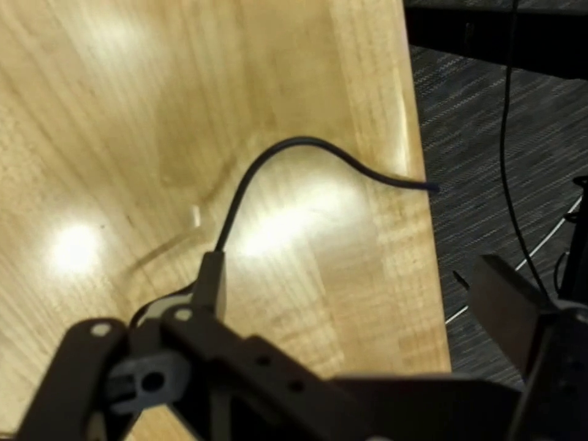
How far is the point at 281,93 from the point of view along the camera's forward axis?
0.502ft

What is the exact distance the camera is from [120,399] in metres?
0.104

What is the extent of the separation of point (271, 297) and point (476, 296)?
0.258ft

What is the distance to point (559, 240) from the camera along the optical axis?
1569mm

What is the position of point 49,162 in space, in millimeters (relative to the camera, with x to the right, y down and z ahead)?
(-82, -19, 146)

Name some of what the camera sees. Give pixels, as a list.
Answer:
- thin black cord (304, 141)

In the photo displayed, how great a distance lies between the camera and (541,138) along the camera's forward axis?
1384mm

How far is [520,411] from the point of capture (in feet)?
0.254

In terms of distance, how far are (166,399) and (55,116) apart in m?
0.095

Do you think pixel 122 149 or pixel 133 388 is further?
pixel 122 149

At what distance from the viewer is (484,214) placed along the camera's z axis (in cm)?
146.9

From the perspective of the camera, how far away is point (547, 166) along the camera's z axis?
56.50 inches

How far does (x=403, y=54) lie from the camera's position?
156 millimetres

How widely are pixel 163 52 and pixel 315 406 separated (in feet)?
0.375

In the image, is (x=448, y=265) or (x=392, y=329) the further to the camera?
(x=448, y=265)

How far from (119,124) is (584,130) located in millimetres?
1575

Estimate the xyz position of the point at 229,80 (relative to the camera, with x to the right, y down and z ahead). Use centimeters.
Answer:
(-2.1, -4.6, 14.8)
